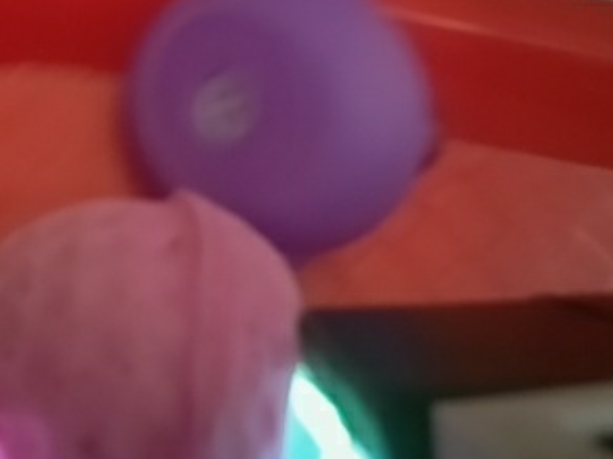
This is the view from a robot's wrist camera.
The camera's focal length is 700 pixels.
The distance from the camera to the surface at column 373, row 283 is 9.5 centimeters.
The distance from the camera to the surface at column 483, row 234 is 10.2 centimeters.
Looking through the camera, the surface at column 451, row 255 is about 10.0 centimeters away.
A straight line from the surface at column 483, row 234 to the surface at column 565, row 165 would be 1.9 centimeters long.
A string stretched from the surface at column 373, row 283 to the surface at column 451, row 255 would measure 1.2 centimeters.
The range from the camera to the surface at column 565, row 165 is 11.1 centimeters.
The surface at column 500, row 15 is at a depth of 10.2 centimeters.
